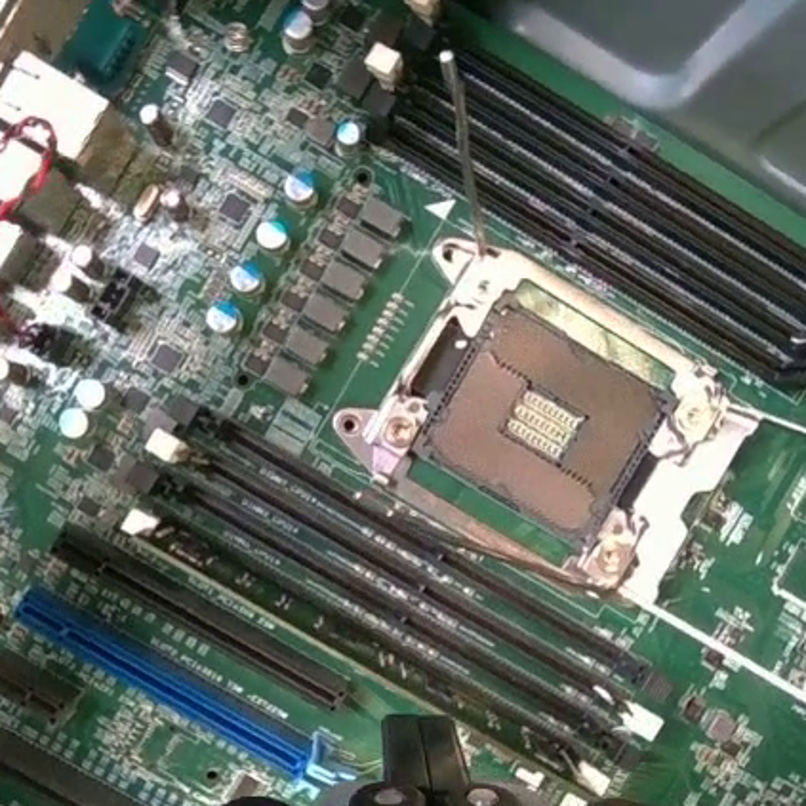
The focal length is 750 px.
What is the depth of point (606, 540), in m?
0.21
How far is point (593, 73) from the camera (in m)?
0.21
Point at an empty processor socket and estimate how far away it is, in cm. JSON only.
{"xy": [545, 418], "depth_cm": 21.6}
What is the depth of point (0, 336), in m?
0.21
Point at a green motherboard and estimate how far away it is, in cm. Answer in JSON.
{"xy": [233, 353], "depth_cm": 21.2}
